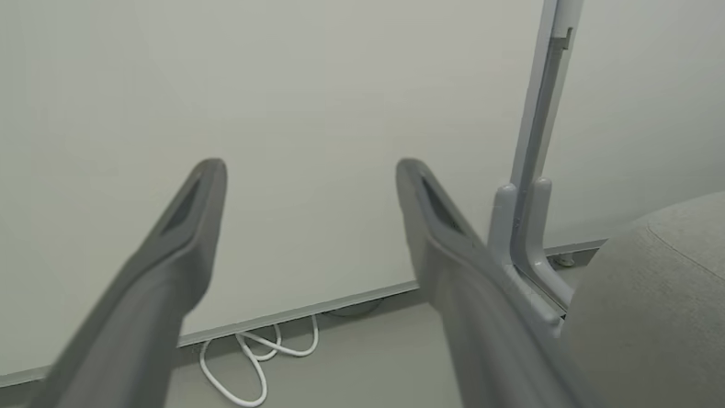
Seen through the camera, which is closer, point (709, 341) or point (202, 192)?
point (202, 192)

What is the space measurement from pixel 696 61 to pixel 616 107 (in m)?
0.194

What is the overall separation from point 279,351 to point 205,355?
120 millimetres

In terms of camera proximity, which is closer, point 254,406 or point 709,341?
point 709,341

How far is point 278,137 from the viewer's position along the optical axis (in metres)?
0.579

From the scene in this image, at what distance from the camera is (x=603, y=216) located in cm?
94.0

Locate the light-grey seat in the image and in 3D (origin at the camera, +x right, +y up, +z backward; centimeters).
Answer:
[713, 338], at (31.5, -12.0, -43.6)

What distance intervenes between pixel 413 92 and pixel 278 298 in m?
0.372

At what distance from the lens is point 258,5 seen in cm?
48.7

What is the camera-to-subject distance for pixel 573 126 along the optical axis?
2.587 ft

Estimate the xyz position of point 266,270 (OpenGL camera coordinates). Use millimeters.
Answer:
(-143, -98, -673)

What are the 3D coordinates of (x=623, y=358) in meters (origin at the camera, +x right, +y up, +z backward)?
(0.279, -0.164, -0.522)

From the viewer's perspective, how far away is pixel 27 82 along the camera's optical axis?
43.1cm

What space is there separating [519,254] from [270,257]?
1.565ft

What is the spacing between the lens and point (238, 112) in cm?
54.1

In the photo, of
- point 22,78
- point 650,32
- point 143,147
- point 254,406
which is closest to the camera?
point 22,78

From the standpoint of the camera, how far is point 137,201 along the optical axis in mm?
544

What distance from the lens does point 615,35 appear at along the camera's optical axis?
0.727 meters
